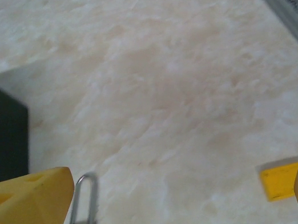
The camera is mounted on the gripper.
the shackle at x=84, y=195 z-depth - 24.9 cm
the shackle at x=84, y=195 sideways correction - 11.0 cm to the left
